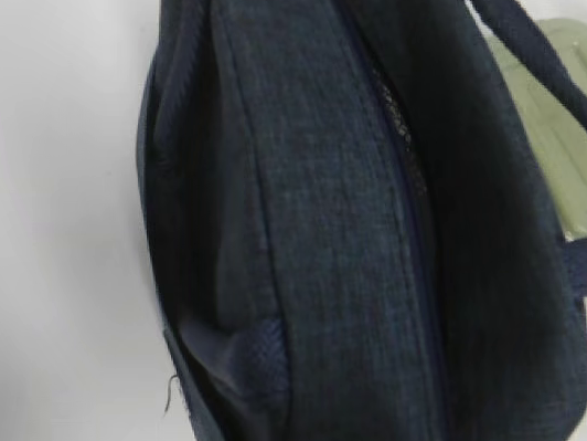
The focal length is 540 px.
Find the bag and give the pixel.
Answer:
(335, 252)

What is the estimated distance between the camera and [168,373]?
322 mm

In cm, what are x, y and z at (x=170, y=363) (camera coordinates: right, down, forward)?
(-7.2, 8.3, 32.4)

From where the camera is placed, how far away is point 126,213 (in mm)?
347

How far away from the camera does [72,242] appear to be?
1.116 ft

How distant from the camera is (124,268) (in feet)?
1.107

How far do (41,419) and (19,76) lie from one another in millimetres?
217

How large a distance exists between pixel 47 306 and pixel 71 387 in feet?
0.161

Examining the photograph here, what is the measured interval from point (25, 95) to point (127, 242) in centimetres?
12.2

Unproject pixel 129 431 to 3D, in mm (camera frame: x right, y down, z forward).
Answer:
(-92, 118, 313)

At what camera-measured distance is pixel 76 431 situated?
1.022ft

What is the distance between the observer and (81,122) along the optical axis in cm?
36.2

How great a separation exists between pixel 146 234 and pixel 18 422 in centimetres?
12.4

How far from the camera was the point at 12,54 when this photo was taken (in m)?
0.373

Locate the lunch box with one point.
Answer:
[568,132]

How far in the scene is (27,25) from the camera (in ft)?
1.245
